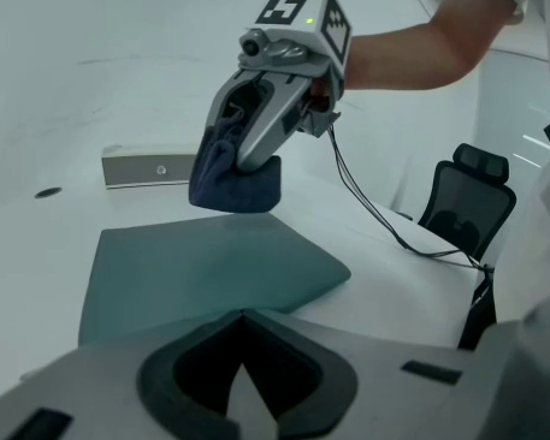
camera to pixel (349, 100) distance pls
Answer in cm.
68.6 cm
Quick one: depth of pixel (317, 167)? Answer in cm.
74.2 cm
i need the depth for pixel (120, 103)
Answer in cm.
30.9 cm
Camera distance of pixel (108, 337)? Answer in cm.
7.8 cm
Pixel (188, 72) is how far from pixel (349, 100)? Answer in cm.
63.9 cm
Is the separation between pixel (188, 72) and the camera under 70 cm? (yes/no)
yes
